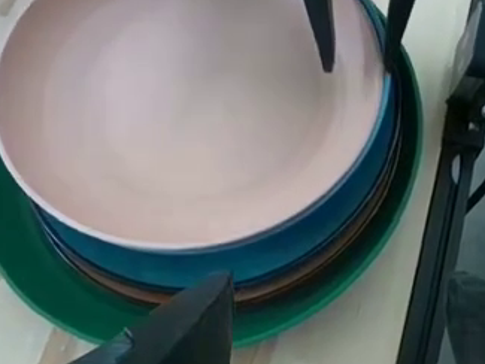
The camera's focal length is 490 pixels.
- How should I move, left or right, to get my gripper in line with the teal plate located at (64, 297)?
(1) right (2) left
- (2)
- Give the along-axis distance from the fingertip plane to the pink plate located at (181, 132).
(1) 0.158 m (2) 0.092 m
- (1)
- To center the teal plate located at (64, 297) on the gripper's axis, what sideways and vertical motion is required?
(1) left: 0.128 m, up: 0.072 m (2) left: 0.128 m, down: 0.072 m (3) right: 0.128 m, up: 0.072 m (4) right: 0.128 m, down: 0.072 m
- (2)
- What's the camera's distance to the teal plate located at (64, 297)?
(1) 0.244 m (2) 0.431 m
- (1)
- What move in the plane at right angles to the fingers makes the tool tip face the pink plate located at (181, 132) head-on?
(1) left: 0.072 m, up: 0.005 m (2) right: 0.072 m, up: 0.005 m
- (1)
